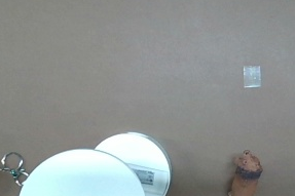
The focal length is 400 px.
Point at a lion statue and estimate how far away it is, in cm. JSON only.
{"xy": [244, 187], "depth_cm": 52.9}
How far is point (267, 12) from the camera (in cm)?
55.3
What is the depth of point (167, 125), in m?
0.57
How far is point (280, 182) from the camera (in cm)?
57.5
